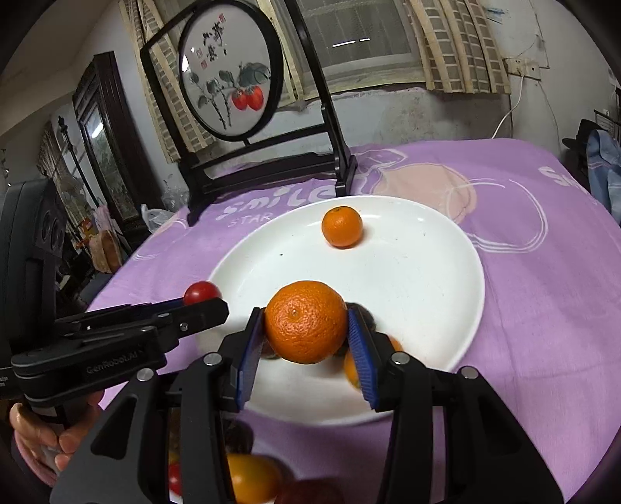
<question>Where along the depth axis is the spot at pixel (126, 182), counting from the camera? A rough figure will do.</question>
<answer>116 cm.</answer>
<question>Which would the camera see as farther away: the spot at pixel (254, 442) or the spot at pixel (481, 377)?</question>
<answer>It's the spot at pixel (254, 442).</answer>
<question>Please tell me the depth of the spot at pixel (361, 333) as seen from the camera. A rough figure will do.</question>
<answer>It's 10 cm away.</answer>
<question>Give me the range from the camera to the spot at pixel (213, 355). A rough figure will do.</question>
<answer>It's roughly 8 cm from the lens.</answer>
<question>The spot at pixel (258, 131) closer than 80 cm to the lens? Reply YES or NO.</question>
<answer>YES</answer>
